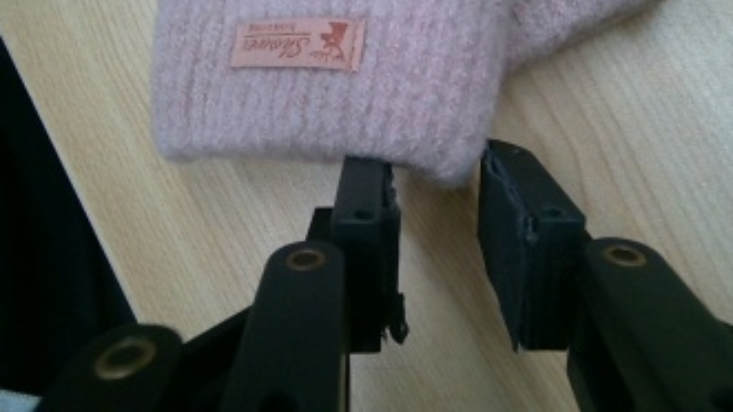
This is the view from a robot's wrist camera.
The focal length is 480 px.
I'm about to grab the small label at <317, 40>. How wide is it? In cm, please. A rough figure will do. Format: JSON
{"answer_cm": 1}
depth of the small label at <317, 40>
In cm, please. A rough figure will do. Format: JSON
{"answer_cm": 10}
